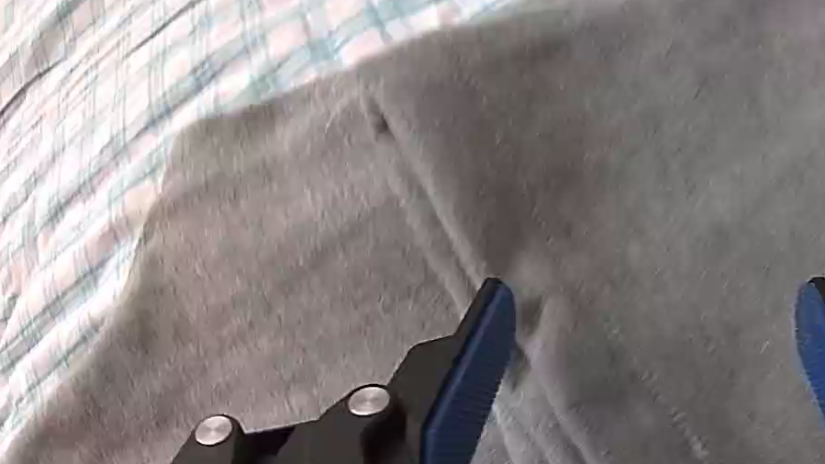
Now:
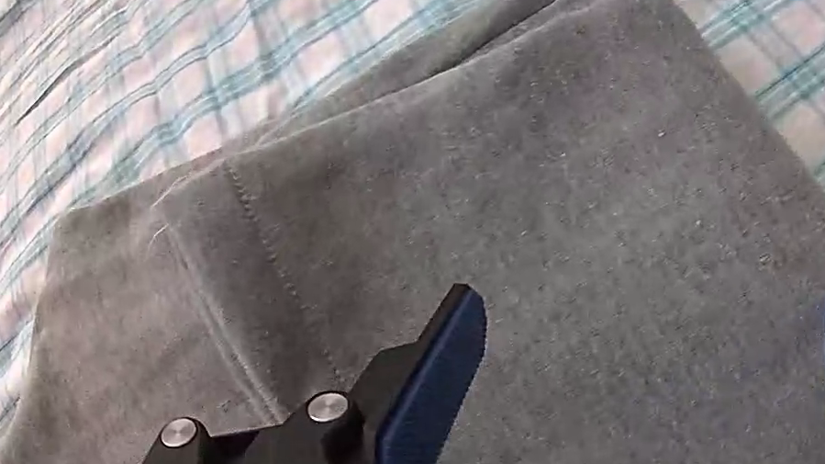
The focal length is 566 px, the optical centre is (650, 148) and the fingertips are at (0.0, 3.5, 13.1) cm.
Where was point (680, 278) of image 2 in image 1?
out of view
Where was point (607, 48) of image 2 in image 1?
out of view
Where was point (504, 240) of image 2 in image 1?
[725, 113]
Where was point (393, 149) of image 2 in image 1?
[612, 30]
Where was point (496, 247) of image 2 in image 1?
[718, 120]
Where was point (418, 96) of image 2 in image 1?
out of view
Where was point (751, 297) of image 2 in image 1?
out of view
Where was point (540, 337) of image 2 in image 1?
[764, 202]
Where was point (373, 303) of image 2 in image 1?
[591, 173]
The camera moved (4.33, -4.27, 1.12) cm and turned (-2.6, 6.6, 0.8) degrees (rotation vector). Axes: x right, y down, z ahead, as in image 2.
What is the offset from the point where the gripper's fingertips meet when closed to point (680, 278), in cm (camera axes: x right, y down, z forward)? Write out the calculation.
Same point in image 1: out of view, so can't triangulate
Depth ≈ 15.6 cm
Right of the camera = (x - centre x) * depth / focal length = (680 - 650) * 15.6 / 566 = 0.8 cm
Down from the camera = (y - centre y) * depth / focal length = (278 - 148) * 15.6 / 566 = 3.6 cm
Offset = (right, down, depth) - fingertips = (0.8, 3.6, 15.6) - (0.0, 3.5, 13.1) = (0.8, 0.1, 2.5) cm
Between the fingers? no
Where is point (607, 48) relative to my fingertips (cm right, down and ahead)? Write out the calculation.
Same point in image 1: out of view, so can't triangulate
Depth ≈ 16.9 cm
Right of the camera = (x - centre x) * depth / focal length = (607 - 650) * 16.9 / 566 = -1.3 cm
Down from the camera = (y - centre y) * depth / focal length = (48 - 148) * 16.9 / 566 = -3.0 cm
Offset = (right, down, depth) - fingertips = (-1.3, -3.0, 16.9) - (0.0, 3.5, 13.1) = (-1.3, -6.5, 3.8) cm
Between the fingers? no
